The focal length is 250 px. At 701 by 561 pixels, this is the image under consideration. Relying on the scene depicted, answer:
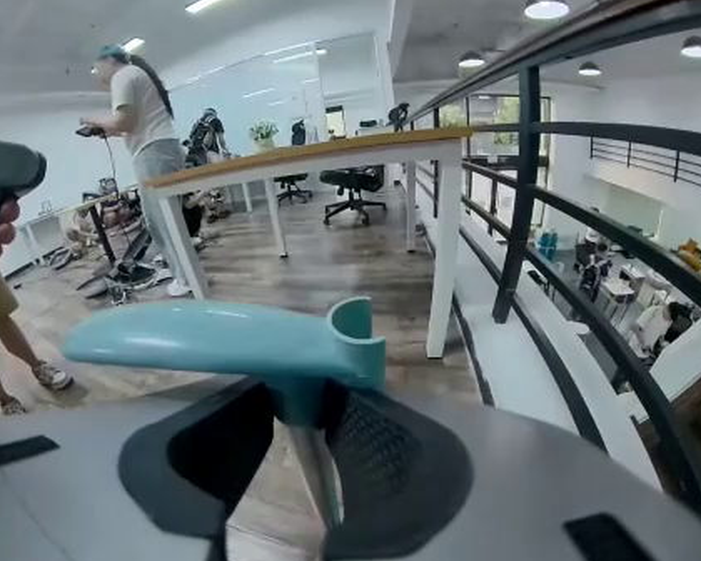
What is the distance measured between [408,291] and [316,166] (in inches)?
35.08

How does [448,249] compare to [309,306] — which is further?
[309,306]

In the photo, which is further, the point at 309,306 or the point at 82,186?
the point at 82,186

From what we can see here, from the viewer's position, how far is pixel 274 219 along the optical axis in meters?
1.670

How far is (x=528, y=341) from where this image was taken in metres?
0.845

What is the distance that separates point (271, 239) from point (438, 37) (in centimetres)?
626.5

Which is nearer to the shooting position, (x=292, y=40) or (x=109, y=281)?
(x=109, y=281)

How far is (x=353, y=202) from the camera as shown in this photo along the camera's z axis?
95.54 inches

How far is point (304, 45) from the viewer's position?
9.274 feet

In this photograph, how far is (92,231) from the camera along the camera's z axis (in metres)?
2.854

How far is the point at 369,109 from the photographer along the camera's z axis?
219.51 inches

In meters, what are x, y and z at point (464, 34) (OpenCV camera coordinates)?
(2.914, -5.414, 4.065)

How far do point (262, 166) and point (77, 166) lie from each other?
225.71 inches

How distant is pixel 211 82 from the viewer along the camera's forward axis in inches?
122.74

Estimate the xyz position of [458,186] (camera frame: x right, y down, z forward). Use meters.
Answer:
(0.282, -0.233, 0.609)

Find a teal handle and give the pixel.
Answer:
[221,334]

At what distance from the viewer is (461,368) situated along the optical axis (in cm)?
89.3

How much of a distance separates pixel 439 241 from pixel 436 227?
3.995 feet
